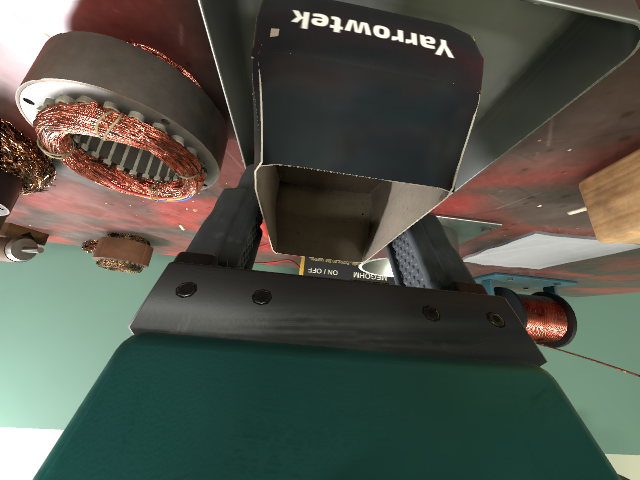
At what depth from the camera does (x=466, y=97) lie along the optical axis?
0.236 feet

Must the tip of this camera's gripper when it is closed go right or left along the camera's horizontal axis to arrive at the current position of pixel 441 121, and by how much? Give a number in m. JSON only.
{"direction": "right", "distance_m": 0.029}

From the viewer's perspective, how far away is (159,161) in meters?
0.188

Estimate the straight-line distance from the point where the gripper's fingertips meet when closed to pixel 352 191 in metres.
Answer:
0.035

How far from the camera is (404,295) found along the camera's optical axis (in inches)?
2.70

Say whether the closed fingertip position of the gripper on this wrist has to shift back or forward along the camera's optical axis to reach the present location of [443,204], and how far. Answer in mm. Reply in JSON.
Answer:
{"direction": "forward", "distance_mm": 132}

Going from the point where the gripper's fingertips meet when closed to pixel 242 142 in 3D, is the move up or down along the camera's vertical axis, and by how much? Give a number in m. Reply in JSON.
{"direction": "up", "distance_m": 0.033}

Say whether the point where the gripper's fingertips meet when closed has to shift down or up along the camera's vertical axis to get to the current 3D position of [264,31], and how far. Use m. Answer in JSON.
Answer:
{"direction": "up", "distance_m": 0.031}

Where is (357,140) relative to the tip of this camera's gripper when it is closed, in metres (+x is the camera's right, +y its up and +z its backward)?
(0.005, 0.000, 0.083)

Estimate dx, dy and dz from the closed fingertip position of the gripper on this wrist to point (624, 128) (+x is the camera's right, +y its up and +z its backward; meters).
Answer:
(0.194, 0.047, -0.015)

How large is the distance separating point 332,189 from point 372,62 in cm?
11.1

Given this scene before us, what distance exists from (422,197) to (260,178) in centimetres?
6.1

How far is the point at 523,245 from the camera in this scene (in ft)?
1.227

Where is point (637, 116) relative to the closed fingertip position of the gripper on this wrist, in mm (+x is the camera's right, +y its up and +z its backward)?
(191, 50, -5)

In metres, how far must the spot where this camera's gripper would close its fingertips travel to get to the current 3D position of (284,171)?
0.035

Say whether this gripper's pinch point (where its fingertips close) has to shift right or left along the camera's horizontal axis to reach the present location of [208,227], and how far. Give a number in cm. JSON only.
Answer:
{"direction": "left", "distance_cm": 4.6}

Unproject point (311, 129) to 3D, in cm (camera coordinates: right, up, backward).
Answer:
(-0.2, 2.9, -6.7)

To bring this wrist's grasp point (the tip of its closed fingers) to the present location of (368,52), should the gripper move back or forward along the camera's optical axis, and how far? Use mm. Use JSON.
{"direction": "back", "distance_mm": 81}

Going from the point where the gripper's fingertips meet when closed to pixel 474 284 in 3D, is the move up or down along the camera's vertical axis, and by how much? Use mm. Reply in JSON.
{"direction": "down", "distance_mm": 42}

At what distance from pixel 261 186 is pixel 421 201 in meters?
0.060
